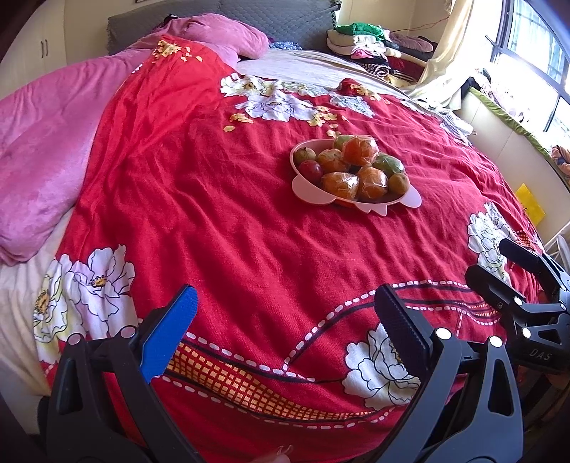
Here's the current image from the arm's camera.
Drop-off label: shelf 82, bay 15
<question>Taking depth into account, what's the distance between the point at <169, 317> and the point at <270, 150>, in cm?</question>
<answer>24.0 cm</answer>
<question>Let me know how far beyond the point at <169, 317> the point at <336, 127> sits along the viewing direction. Answer in cm.</question>
<answer>25.4 cm</answer>
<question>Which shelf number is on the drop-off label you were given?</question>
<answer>Shelf 82</answer>
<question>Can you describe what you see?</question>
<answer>A round dish of fruit-like items sits on a bed with a red floral cover, with a pink cloth to the left, folded fabrics by a window, and black gripper parts in the foreground.</answer>
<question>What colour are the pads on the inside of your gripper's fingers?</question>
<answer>They are blue.</answer>
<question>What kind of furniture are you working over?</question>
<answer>A bed</answer>
<question>Can you measure the pink plate at <303, 185> to the red floral bedspread at <221, 220>, in cm?</question>
<answer>8.9 cm</answer>
<question>Find which of the pink plate at <303, 185> and the point at <339, 103> lies farther from the camera.</question>
<answer>The point at <339, 103></answer>
